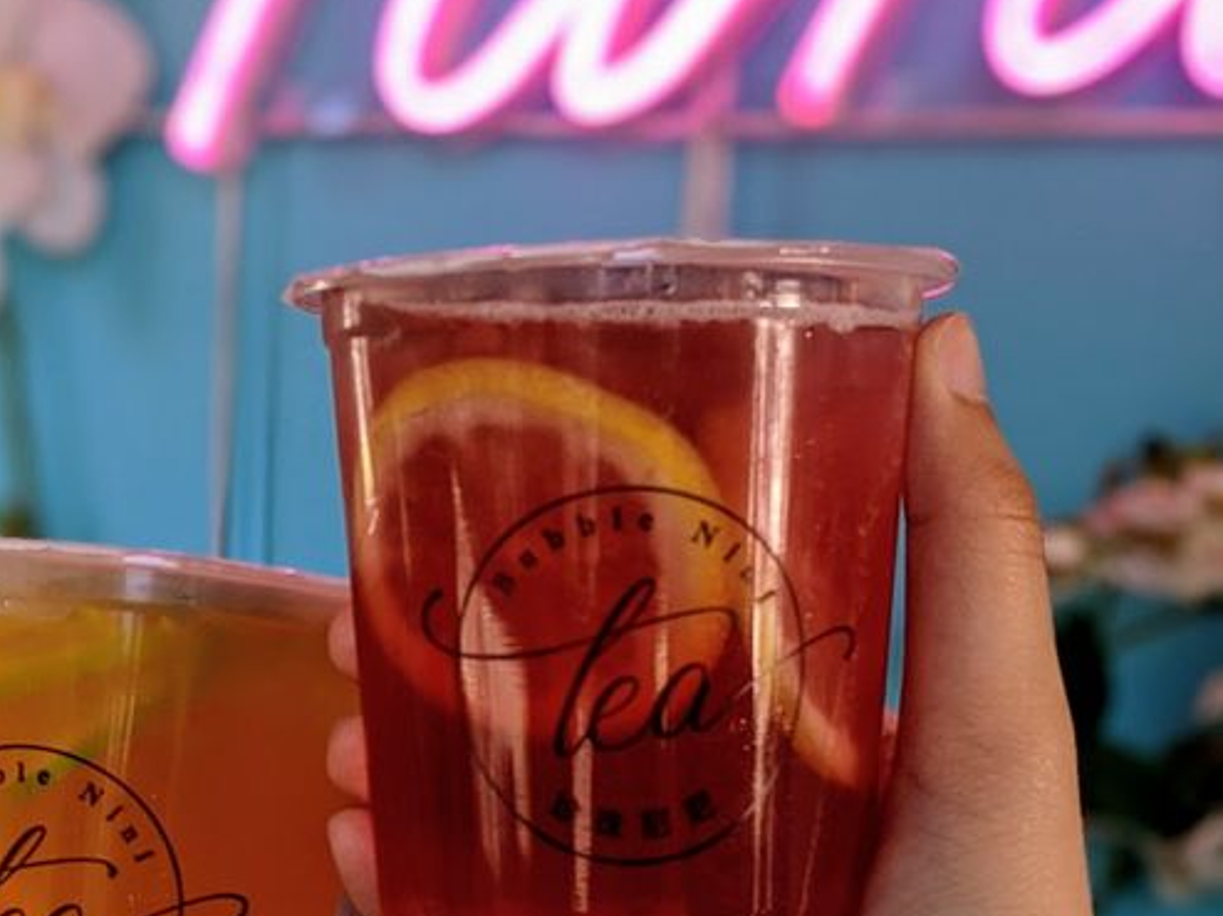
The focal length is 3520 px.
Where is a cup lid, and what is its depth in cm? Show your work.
Position in the image: (639, 263)
Edges: (288, 288), (951, 258)
Size in the image = sqrt((951 - 288)^2 + (288 - 258)^2) = 664 px
Real size ≈ 9.6 cm
Distance from the camera = focal length * real size / size in the image = 3520 * 9.6 / 664 = 50.9 cm
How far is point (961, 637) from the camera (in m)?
0.563
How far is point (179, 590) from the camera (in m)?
0.559
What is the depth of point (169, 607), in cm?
55.9
